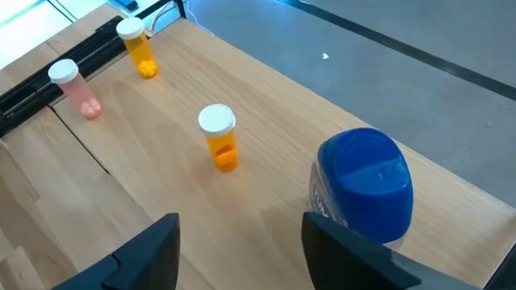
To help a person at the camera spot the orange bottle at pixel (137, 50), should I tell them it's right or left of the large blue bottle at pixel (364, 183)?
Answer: left
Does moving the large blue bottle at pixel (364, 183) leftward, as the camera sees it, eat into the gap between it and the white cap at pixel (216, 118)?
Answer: yes
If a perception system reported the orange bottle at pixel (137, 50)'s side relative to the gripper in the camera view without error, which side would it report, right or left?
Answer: left
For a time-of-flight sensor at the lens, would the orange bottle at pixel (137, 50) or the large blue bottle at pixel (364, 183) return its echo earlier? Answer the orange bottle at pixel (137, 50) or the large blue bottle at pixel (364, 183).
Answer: the large blue bottle
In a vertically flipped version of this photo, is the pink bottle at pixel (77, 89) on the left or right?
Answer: left
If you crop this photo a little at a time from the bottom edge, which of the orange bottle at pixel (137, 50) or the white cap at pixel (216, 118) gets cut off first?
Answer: the white cap
